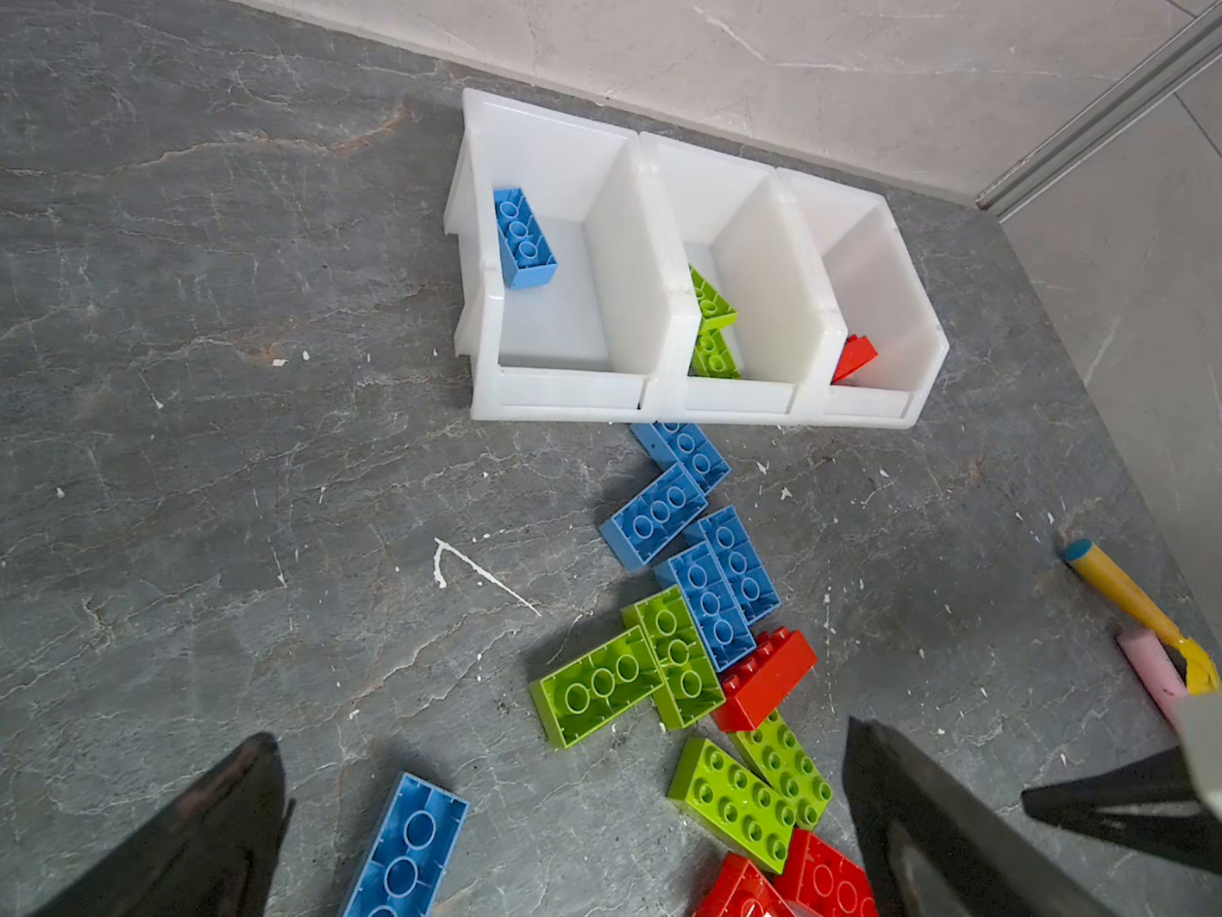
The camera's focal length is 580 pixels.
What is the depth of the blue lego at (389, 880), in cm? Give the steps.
Real span ≈ 3.1 cm
Endpoints: (362, 869), (434, 898)
Span in pixels = √((434 − 362)² + (898 − 869)²) = 78 px
Depth = focal length × real span / span in pixels = 580 × 3.1 / 78 = 23.1 cm
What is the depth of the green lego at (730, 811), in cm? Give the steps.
Real span ≈ 3.5 cm
Endpoints: (714, 832), (757, 778)
Span in pixels = √((757 − 714)² + (832 − 778)²) = 69 px
Depth = focal length × real span / span in pixels = 580 × 3.5 / 69 = 29.4 cm
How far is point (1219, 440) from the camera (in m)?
0.606
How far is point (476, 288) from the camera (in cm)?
32.5
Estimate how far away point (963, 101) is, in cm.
63.9
